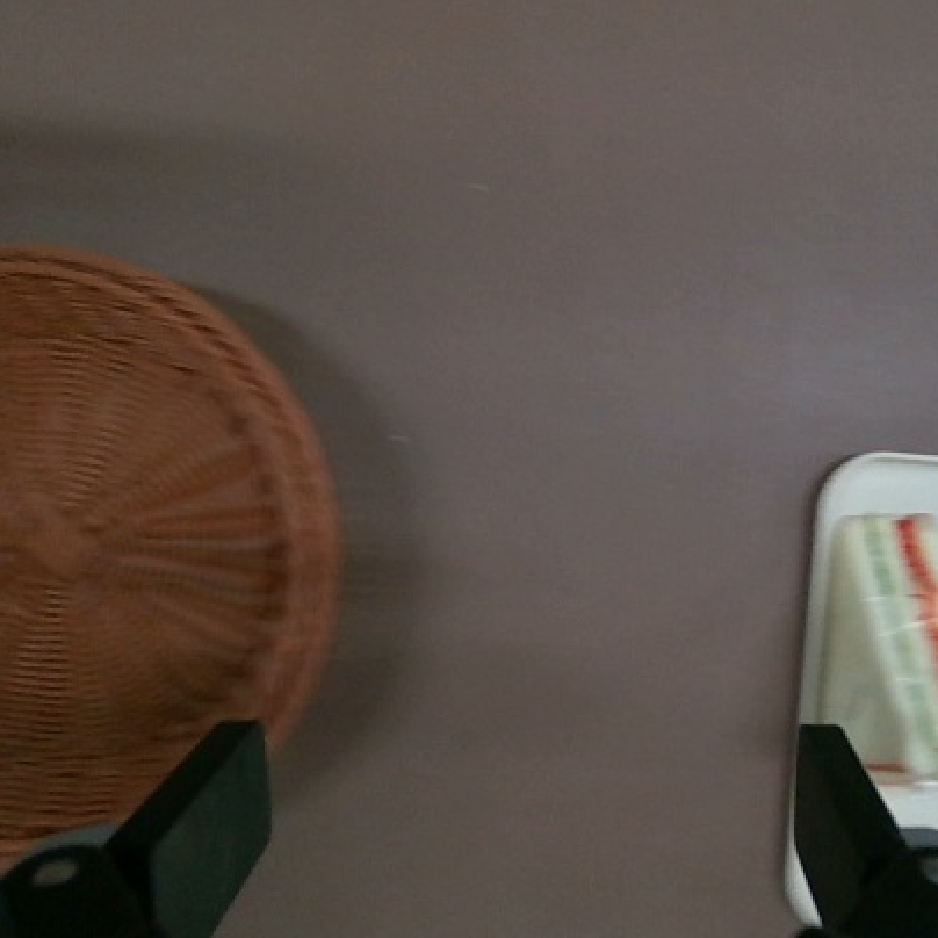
Question: Forward distance along the gripper's pointing direction, fingertips to the round reddish-brown wicker basket located at x=100, y=551? A rough figure will do.
Answer: 293 mm

Question: Estimate how far the round reddish-brown wicker basket located at x=100, y=551 sits to the left or right of the gripper tips. A rough figure will do.
Answer: 245 mm left

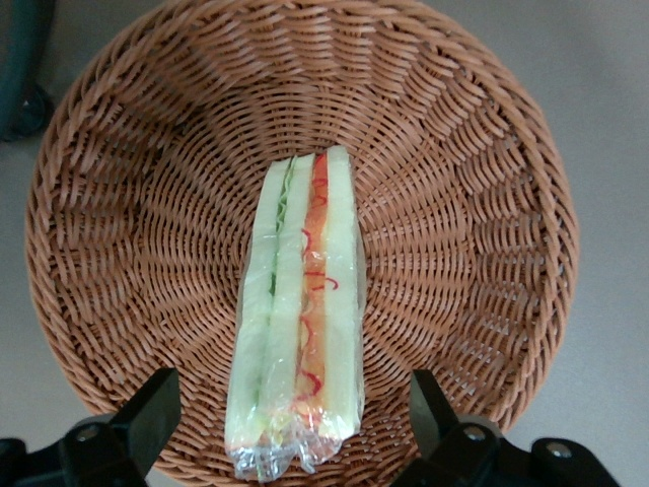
Question: Forward distance along the gripper's pointing direction, fingertips to the basket located at x=163, y=141? A rough figure will do.
Answer: 95 mm

Question: Estimate how far the basket located at x=163, y=141 sits to the left or right of the gripper tips. A rough figure will do.
Answer: 87 mm left

